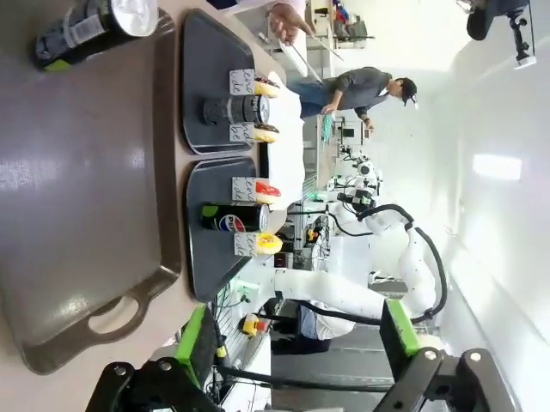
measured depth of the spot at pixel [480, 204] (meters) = 2.69
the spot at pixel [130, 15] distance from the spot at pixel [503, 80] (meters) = 3.17
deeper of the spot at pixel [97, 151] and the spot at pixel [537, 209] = spot at pixel [537, 209]
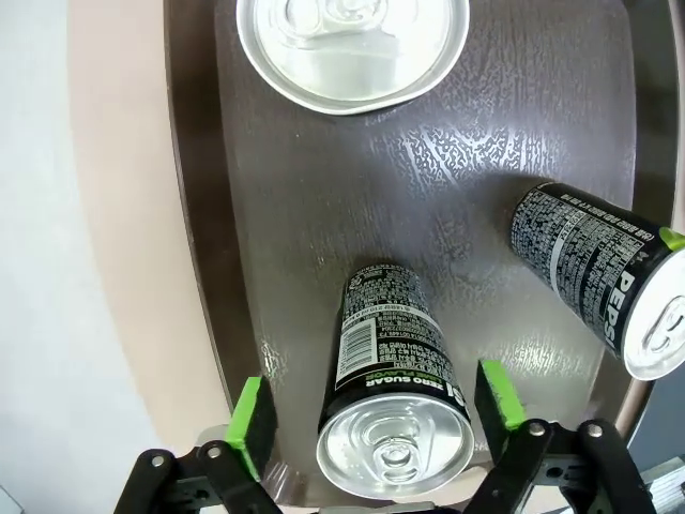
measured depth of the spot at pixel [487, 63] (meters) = 0.18
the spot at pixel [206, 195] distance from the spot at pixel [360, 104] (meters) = 0.14
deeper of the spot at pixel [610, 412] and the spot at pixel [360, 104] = spot at pixel [610, 412]
